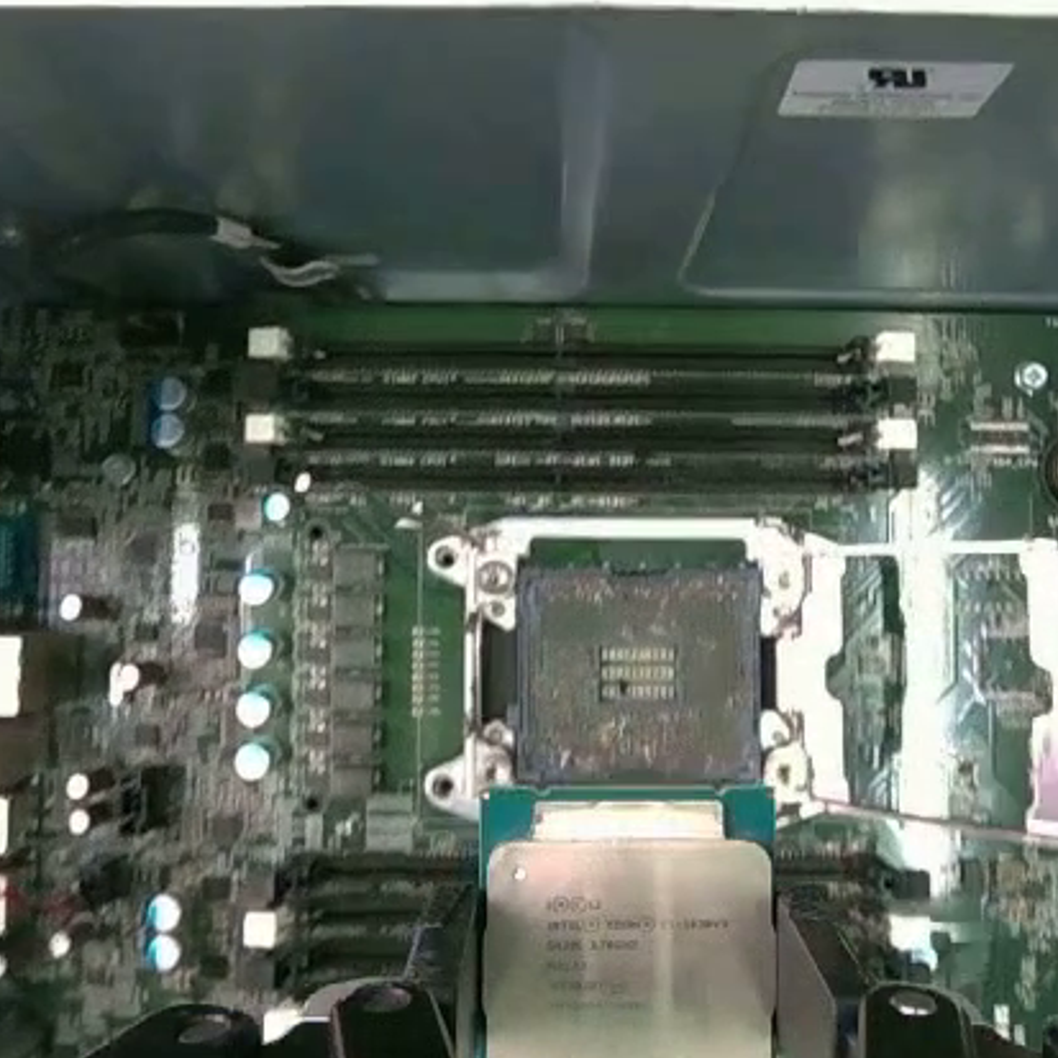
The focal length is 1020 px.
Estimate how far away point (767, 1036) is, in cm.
15.0
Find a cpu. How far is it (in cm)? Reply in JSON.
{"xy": [623, 961], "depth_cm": 15.0}
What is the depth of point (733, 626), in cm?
24.9
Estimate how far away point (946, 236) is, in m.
0.21
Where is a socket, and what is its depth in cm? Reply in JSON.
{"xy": [634, 664], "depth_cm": 24.8}
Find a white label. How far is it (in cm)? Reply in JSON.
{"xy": [890, 83], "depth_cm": 14.4}
